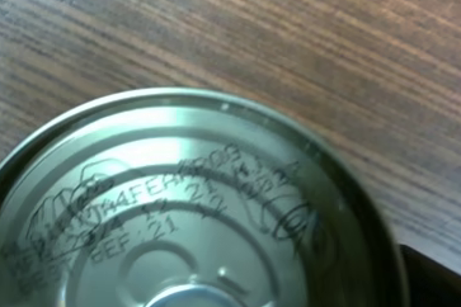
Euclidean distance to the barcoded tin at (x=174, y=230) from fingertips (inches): 1.0
